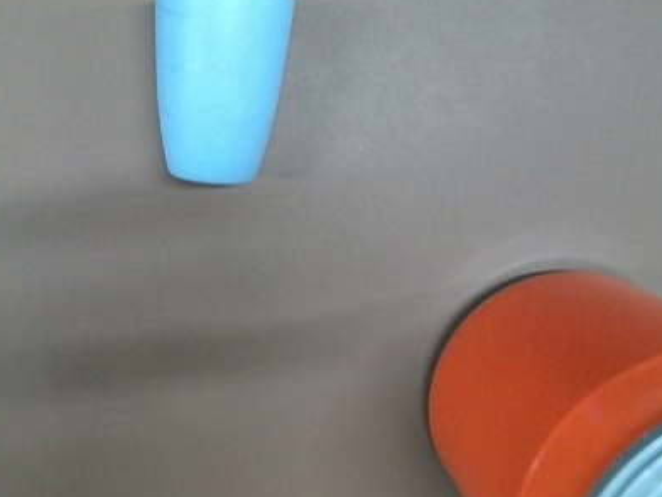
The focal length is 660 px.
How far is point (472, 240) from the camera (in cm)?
43.9
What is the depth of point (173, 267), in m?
0.44
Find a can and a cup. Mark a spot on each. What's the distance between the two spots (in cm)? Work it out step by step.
Can: pixel (602, 442), depth ~ 27.4 cm
Cup: pixel (222, 76), depth ~ 35.6 cm
Gap across the image ~ 24.6 cm
Depth gap = 35.6 - 27.4 = 8.2 cm
Total distance = sqrt(gap across the image**2 + depth gap**2) = sqrt(24.6**2 + 8.2**2) = 25.9 cm
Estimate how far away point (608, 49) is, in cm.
41.2
